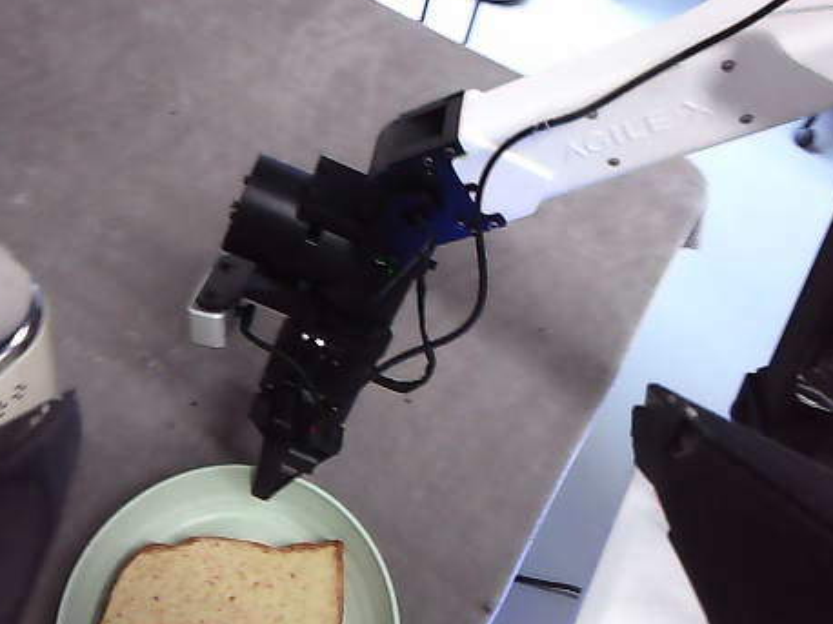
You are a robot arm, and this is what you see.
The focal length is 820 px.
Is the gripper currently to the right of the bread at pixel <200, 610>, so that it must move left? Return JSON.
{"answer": true}
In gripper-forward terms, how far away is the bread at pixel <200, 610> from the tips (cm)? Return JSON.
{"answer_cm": 28.2}
